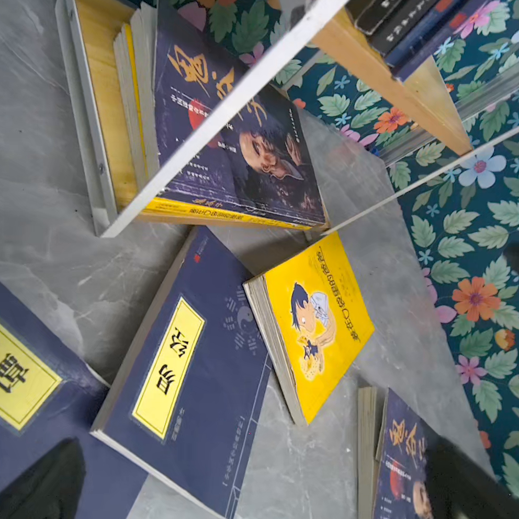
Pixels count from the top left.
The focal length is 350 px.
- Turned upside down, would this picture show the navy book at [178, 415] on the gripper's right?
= yes
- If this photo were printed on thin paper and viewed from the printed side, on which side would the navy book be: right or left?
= left
